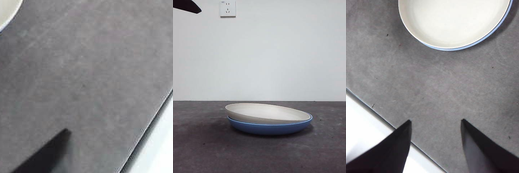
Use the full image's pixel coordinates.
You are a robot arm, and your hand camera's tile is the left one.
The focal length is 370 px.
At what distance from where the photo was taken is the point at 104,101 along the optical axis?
1.238 ft

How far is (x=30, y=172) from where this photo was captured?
9.6 cm

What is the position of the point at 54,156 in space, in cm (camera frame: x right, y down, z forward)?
(-0.8, 1.8, 10.3)

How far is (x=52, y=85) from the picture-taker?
14.07 inches

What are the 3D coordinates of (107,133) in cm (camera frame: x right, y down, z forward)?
(2.0, 4.6, 36.8)

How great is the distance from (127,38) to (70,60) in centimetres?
7.9

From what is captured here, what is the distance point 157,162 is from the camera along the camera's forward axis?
38.3 centimetres

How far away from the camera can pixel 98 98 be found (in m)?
0.375

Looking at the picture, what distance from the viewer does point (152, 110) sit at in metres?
0.400

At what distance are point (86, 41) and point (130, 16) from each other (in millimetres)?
73

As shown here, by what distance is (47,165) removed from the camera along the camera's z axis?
0.099 meters

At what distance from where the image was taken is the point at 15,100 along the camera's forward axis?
0.338 m

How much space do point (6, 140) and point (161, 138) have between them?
0.527 ft

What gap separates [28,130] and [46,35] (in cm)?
9.5

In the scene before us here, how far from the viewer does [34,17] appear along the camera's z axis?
0.371 meters

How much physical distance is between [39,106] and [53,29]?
0.265ft

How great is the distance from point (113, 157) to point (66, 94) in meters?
0.075

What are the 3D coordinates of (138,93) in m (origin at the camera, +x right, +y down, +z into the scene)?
(0.056, 0.008, 0.399)
